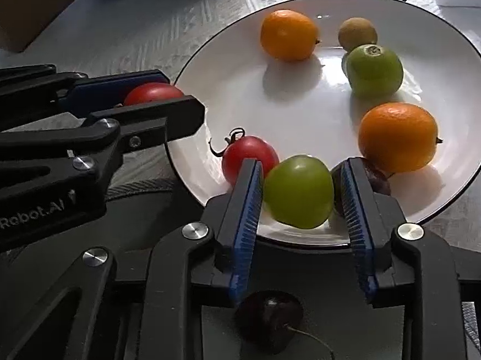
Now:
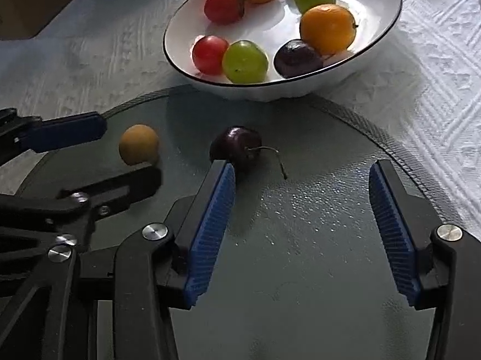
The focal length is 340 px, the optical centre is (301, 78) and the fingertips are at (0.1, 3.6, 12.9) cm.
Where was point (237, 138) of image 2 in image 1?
[275, 318]
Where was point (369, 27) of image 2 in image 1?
[449, 128]
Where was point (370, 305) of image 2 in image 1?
out of view
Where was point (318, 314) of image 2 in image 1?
out of view
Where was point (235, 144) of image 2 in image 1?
[272, 325]
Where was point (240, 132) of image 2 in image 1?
[278, 306]
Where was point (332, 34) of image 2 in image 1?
[406, 157]
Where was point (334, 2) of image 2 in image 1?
[403, 86]
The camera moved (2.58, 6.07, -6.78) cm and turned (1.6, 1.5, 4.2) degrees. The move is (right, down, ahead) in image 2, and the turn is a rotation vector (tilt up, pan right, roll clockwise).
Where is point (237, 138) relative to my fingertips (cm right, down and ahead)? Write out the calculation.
In image 1: (275, 318)
Lens distortion: too large to triangulate
Estimated depth ≈ 16.6 cm
Right of the camera = (x - centre x) · depth / focal length = (237 - 301) · 16.6 / 340 = -3.1 cm
Down from the camera = (y - centre y) · depth / focal length = (138 - 78) · 16.6 / 340 = 2.9 cm
Offset = (right, down, depth) - fingertips = (-3.1, 2.9, 16.6) - (0.1, 3.6, 12.9) = (-3.2, -0.7, 3.7) cm
If I closed now, would that point be between the fingertips? no
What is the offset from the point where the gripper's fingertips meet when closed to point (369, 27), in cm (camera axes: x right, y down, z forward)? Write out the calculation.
In image 1: (449, 128)
Lens distortion: noticeable, but triangulation still works here
Corrected for the turn = (449, 128) rotated by (-1.6, -1.5, -4.2) degrees = (443, 127)
Shift in y = 127 - 27 = 100 px
Pixels from centre = 127 - 78 = 49 px
Depth = (focal length · move down - pixels from centre · move ahead) / shift = (340 · 6.07 - 49 · (-6.78)) / 100 = (2063.8 - (-332.22)) / 100 = 2396.02 / 100 = 24.0 cm
Right of the camera ≈ 4.9 cm
Down from the camera ≈ -3.7 cm
Offset = (right, down, depth) - fingertips = (4.9, -3.7, 24.0) - (0.1, 3.6, 12.9) = (4.8, -7.3, 11.1) cm
If I closed now, would that point be between the fingertips? no
